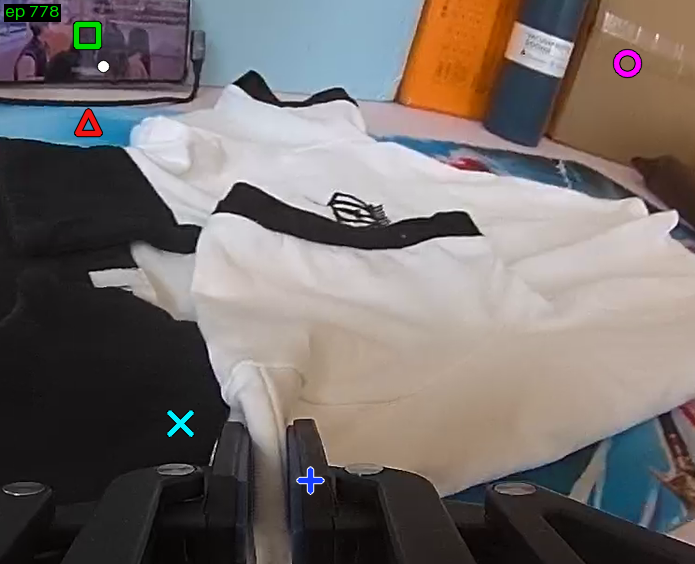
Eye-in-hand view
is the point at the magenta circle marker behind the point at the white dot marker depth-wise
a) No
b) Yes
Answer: b
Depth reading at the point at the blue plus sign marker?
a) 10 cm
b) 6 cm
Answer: a
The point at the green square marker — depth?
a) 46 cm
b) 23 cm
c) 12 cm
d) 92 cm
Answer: a
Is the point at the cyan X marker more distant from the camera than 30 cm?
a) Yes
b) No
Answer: b
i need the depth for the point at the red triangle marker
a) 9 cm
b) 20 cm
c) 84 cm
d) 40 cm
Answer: d
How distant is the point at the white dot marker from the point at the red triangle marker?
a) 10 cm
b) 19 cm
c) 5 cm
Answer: a
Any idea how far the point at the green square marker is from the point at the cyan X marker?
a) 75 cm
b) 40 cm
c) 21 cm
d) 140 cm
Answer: b
